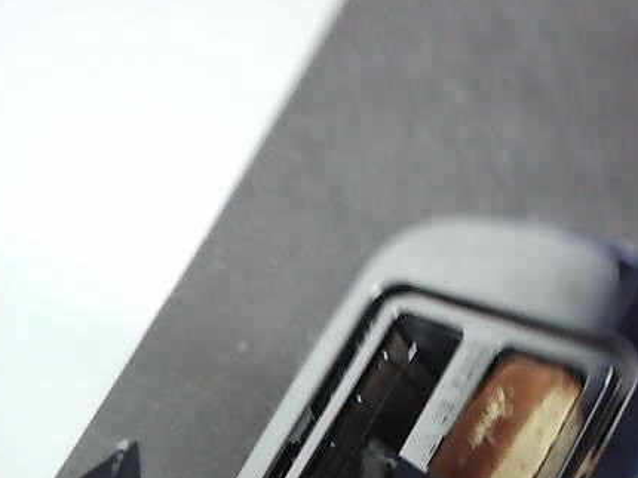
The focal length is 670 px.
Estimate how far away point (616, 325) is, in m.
0.27
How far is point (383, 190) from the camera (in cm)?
61.0
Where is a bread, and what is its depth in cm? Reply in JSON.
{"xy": [503, 434], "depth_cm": 27.0}
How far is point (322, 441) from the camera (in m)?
0.32
